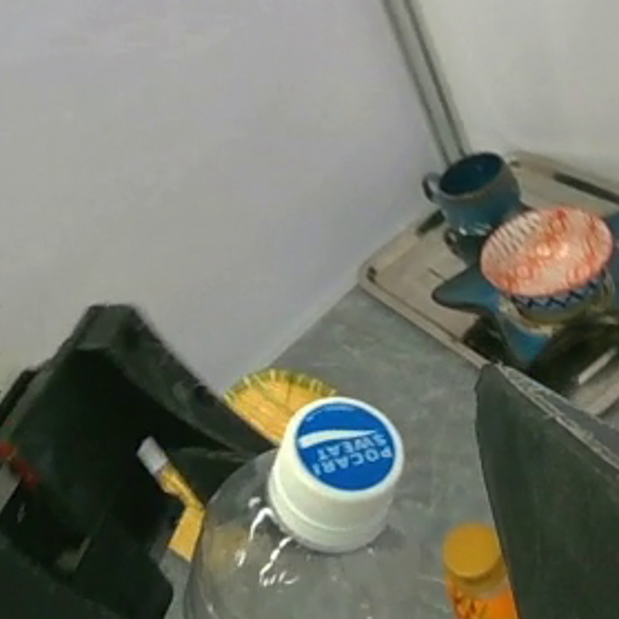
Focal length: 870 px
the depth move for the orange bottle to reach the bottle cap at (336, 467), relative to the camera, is closer
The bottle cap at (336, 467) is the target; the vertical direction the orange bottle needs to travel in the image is up.
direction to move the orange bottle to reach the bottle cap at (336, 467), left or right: left
